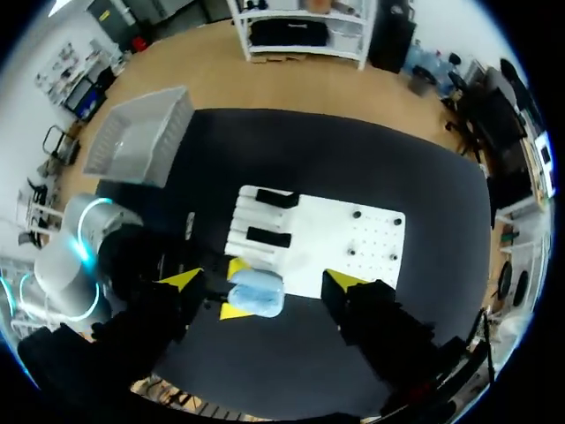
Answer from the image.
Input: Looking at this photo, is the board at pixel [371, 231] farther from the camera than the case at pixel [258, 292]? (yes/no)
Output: Yes.
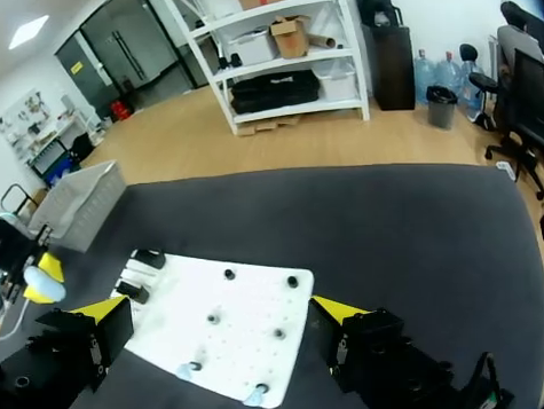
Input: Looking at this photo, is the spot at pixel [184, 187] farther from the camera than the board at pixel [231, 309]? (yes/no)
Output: Yes.
